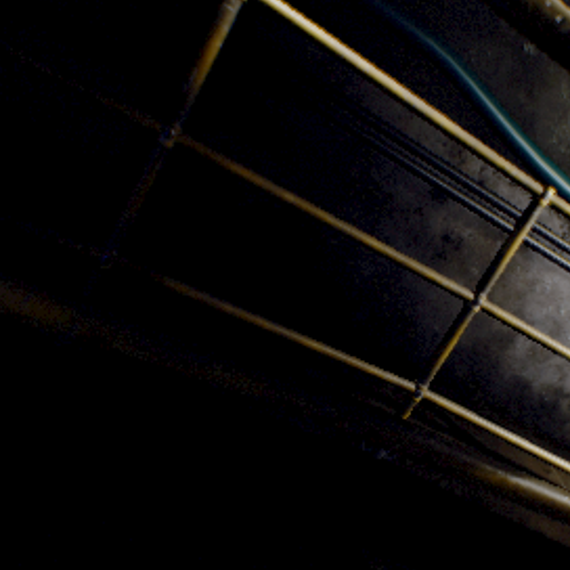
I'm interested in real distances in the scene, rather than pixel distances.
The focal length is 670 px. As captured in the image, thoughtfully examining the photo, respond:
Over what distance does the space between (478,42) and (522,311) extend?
1.63m

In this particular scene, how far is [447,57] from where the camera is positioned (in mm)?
3555

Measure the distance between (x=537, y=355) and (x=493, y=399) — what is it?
0.42m

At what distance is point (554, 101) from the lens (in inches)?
149

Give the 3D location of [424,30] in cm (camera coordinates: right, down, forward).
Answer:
(75, -130, 352)

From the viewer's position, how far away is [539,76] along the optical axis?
12.3ft

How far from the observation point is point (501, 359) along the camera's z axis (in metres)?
4.23

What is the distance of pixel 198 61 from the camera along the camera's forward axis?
7.27 ft

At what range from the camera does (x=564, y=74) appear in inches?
146

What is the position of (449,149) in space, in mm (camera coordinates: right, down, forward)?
(985, -778, 3868)

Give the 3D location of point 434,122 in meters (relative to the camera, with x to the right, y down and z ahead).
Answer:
(0.55, -0.57, 2.39)

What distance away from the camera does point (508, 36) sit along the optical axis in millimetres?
3649

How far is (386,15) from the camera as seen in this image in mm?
3471

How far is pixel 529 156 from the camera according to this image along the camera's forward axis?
3.73 m
